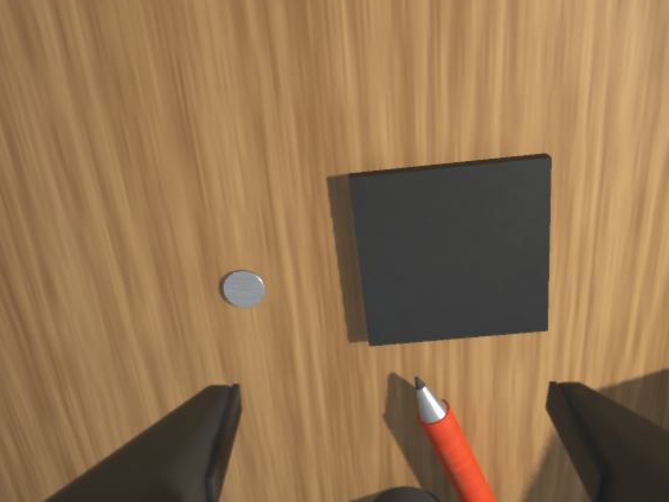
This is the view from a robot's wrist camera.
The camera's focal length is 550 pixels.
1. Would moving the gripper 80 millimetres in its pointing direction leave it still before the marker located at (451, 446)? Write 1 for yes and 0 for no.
1
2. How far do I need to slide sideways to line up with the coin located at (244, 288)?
Left: 59 millimetres.
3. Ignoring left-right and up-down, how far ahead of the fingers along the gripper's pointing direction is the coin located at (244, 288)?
135 millimetres.
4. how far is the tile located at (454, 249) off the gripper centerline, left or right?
Right: 38 millimetres.
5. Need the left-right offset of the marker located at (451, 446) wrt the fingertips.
Right: 41 millimetres.
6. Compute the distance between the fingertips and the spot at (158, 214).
168 millimetres.
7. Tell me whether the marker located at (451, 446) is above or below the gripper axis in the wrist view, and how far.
Down: 129 millimetres.
